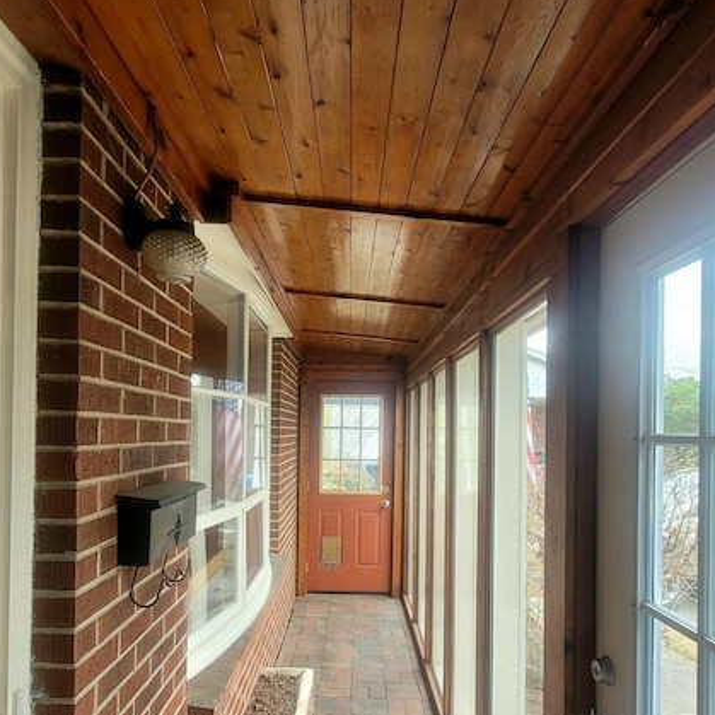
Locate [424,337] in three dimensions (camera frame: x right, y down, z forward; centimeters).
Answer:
(47, -12, 382)

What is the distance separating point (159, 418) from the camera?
1392 mm

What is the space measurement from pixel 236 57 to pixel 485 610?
191cm

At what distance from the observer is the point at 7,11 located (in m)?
0.88

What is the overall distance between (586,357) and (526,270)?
18.0 inches

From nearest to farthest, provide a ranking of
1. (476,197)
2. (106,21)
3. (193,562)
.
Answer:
(106,21) → (476,197) → (193,562)

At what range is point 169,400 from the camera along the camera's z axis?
1.48m

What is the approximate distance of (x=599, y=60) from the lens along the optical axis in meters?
1.01

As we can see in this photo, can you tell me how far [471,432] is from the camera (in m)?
2.77

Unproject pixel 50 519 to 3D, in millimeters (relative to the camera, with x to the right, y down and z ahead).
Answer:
(-583, 310, 936)

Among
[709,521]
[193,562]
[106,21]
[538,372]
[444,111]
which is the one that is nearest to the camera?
[709,521]

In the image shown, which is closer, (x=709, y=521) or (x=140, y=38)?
(x=709, y=521)

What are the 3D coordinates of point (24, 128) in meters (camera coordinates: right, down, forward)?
(-0.61, -0.41, 1.00)

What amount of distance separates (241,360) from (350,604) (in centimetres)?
288

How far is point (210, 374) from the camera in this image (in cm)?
235

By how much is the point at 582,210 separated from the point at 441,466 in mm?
2299

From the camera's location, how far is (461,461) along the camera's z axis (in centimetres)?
282

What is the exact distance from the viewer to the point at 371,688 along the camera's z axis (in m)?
2.90

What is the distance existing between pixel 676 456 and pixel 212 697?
162cm

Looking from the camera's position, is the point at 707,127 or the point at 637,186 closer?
the point at 707,127

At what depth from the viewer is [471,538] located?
2777 mm

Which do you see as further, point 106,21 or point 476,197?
point 476,197

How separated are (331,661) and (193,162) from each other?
3125mm
